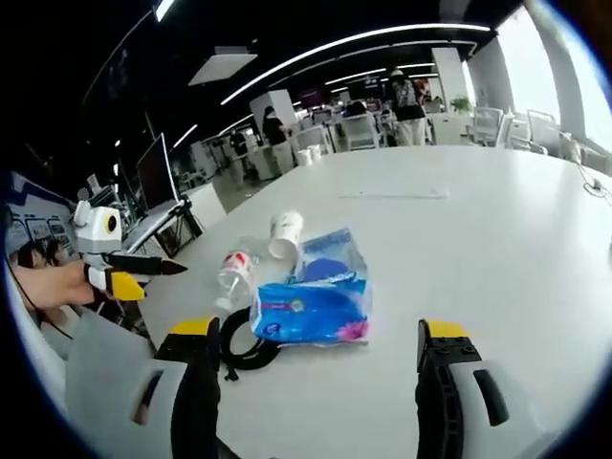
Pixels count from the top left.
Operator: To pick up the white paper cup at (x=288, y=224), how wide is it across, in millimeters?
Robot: about 56 millimeters
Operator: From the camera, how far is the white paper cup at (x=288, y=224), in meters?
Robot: about 0.383 meters
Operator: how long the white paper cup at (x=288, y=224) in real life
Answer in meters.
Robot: about 0.095 meters
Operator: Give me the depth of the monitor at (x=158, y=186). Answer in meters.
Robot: about 0.544 meters
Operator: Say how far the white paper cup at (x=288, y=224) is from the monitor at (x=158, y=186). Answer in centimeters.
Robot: about 55.4 centimeters
